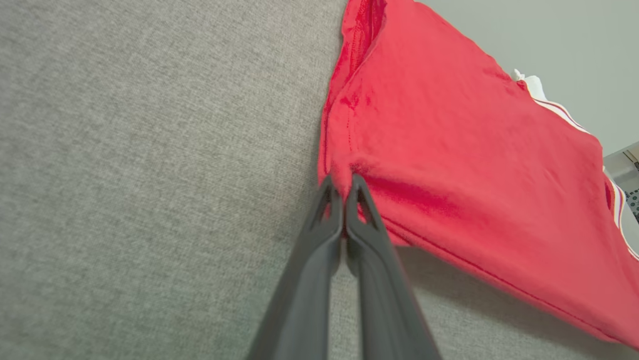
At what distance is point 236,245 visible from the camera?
12.1 cm

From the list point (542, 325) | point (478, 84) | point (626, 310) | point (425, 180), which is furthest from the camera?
point (478, 84)

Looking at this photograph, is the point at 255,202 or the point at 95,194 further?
the point at 255,202

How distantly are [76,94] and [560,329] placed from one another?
31.2 centimetres

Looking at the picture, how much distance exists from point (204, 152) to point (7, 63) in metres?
0.072

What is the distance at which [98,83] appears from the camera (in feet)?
0.378

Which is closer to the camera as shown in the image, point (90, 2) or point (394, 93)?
point (90, 2)

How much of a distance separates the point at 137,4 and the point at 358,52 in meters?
0.129

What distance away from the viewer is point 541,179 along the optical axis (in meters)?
0.259

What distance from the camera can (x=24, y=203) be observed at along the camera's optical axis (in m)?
0.094

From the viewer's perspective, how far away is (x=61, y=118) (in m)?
0.105

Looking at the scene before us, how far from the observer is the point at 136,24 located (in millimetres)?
131

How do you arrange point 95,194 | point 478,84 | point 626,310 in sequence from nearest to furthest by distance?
point 95,194
point 626,310
point 478,84

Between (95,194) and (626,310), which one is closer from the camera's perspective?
(95,194)

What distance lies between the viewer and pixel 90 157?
0.349 feet

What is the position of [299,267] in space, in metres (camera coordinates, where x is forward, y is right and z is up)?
(0.070, -0.004, -0.020)

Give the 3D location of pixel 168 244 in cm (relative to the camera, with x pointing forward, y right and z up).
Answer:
(11.0, -5.3, -2.3)

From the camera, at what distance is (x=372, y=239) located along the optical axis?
77mm

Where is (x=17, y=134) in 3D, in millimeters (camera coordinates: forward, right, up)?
(98, -98, 15)

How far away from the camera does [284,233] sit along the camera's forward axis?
0.432ft

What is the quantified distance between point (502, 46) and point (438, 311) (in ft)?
2.598

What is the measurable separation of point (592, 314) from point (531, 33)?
2.398 feet

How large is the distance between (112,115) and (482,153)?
23.2 centimetres
